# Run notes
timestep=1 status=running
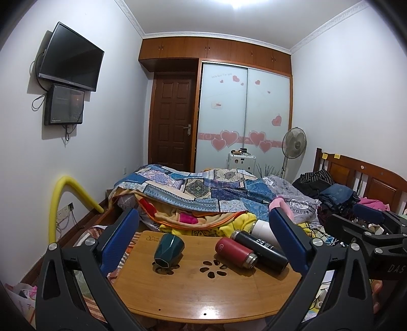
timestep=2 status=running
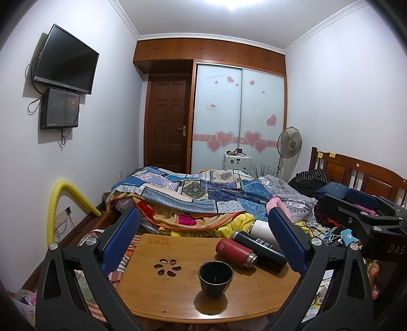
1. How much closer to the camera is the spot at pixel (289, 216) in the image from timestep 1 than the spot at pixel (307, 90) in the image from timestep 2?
2.7 feet.
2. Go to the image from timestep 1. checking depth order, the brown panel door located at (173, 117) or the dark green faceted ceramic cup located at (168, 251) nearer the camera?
The dark green faceted ceramic cup.
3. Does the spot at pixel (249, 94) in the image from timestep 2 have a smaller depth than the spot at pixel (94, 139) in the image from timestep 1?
No.
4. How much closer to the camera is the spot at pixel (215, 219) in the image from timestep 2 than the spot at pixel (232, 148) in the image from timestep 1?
5.2 feet.
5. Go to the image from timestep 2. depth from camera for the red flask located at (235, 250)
Roughly 1.3 feet.
